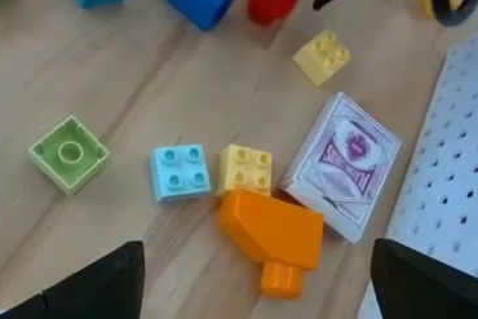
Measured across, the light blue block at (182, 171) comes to 3.6 cm.
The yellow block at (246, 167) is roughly 3.6 cm across.
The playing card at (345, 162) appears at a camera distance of 30.8 cm.
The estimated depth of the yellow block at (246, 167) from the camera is 27.8 cm.
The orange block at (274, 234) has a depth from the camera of 26.0 cm.
